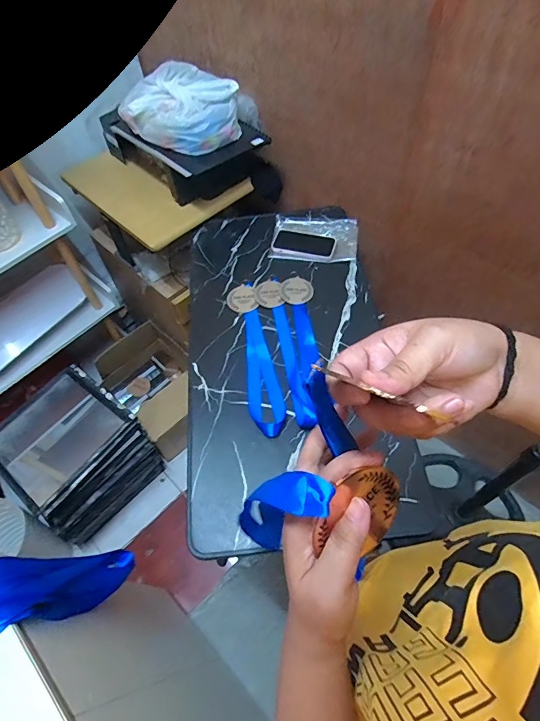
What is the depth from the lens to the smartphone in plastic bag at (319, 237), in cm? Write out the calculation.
Edges: (272, 238), (357, 241)
Physical size across the view ~ 20.7 cm
Size in the image = sqrt((357 - 272)**2 + (241 - 238)**2) = 85 px
Focal length ~ 410 px
Depth = focal length * physical size / size in the image = 410 * 20.7 / 85 = 99.8 cm
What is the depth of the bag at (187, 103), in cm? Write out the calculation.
Edges: (117, 108), (238, 108)
Physical size across the view ~ 29.9 cm
Size in the image = 238 - 117 = 121 px
Depth = focal length * physical size / size in the image = 410 * 29.9 / 121 = 101.3 cm
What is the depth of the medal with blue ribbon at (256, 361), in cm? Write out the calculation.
Edges: (234, 288), (275, 437)
Physical size across the view ~ 31.0 cm
Size in the image = sqrt((275 - 234)**2 + (437 - 288)**2) = 155 px
Depth = focal length * physical size / size in the image = 410 * 31.0 / 155 = 82.0 cm
